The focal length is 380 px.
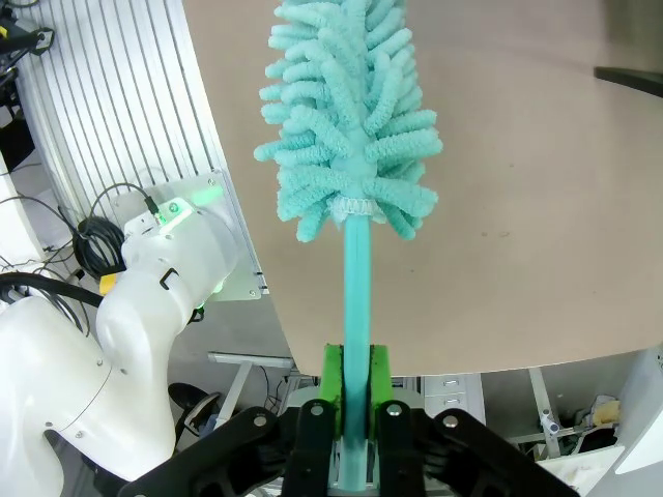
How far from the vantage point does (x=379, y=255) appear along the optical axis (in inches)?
16.35

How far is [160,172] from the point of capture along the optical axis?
22.04 inches

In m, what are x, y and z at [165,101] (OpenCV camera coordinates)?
(-0.248, -0.234, 0.493)

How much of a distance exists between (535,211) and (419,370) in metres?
0.273

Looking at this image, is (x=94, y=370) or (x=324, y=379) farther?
(x=94, y=370)

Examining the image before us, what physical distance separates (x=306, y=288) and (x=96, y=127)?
46.1 cm

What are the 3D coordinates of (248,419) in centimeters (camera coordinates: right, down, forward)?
(-2.4, 4.7, 9.9)

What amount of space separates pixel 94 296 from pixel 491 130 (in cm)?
55.1

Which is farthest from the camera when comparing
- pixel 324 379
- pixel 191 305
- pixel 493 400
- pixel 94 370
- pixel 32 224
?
pixel 493 400

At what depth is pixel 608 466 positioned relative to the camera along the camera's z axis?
40.84 inches

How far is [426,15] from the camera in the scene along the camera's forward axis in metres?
0.274

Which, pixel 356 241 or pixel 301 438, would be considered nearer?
pixel 301 438

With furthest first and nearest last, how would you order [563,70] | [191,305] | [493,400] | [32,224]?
[493,400], [32,224], [191,305], [563,70]

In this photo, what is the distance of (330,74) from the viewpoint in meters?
0.117

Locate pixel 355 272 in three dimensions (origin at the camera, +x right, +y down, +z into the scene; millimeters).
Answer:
(9, 5, 126)

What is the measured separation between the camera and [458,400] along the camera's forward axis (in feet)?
4.658

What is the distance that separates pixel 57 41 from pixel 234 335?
4.837 feet

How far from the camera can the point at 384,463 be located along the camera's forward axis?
0.266ft

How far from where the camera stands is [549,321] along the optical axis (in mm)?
423

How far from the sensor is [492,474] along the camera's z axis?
7.8 cm

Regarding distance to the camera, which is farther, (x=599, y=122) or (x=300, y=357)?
(x=300, y=357)

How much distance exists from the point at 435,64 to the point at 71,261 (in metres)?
0.800

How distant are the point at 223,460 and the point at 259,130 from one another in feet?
1.086
